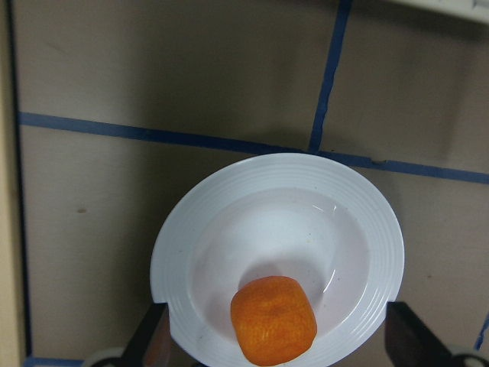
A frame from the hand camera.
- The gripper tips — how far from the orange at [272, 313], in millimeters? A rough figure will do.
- Roughly 146 mm.
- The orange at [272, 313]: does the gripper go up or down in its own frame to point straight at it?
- Down.
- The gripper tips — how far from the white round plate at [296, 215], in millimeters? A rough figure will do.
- Roughly 184 mm.
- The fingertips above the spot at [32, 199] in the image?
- No.
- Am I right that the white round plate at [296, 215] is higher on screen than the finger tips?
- Yes.
